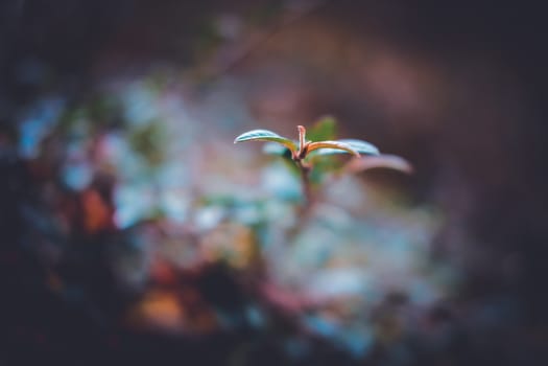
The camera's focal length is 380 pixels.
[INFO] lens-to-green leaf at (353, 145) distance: 102 millimeters
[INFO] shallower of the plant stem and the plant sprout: the plant sprout
